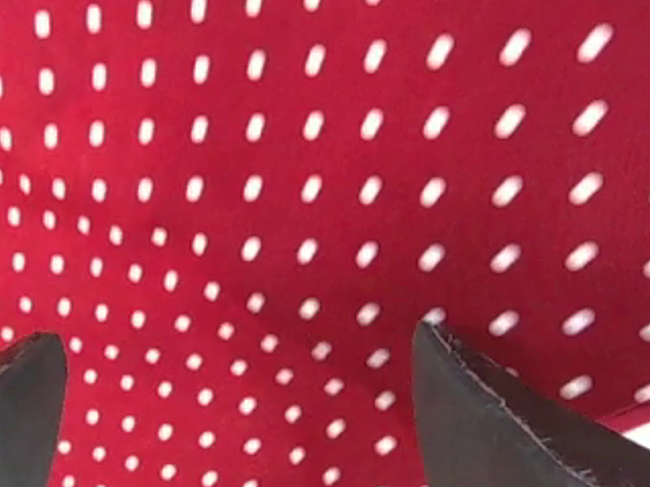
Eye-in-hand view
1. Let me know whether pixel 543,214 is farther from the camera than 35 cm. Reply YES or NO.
NO
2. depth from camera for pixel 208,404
Pixel 208,404 appears at a camera distance of 19.2 cm.
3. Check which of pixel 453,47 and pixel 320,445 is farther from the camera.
Checking pixel 453,47 against pixel 320,445, the farther from the camera turns out to be pixel 320,445.
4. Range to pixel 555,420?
The image puts pixel 555,420 at a depth of 9.9 cm.
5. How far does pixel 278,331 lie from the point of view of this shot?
The z-distance from the camera to pixel 278,331 is 17.9 cm.
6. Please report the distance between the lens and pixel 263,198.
The camera sees pixel 263,198 at a depth of 16.8 cm.
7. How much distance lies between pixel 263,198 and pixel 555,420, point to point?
The 3D distance between pixel 263,198 and pixel 555,420 comes to 8.5 cm.
